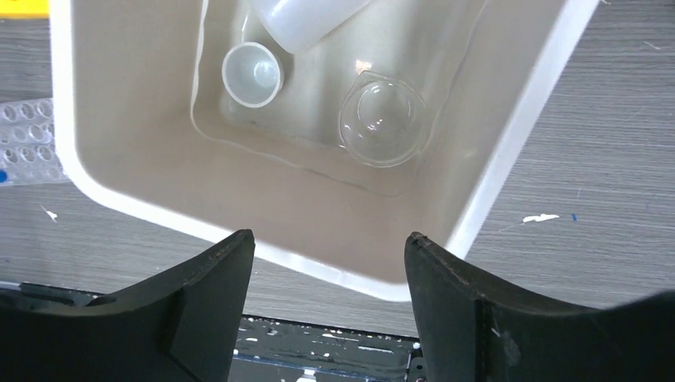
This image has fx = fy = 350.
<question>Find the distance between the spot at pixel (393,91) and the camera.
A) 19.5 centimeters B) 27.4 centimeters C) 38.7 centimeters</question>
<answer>B</answer>
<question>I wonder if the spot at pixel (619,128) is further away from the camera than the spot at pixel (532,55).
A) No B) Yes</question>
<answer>B</answer>
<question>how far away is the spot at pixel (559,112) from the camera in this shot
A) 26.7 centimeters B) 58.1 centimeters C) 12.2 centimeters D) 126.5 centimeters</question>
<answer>A</answer>
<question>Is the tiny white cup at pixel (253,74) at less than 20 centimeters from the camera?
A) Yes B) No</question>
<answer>B</answer>
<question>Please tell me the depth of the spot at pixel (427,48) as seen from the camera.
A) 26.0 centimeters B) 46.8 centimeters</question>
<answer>A</answer>
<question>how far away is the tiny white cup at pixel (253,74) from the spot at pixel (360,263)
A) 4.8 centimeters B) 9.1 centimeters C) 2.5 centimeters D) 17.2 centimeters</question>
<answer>D</answer>
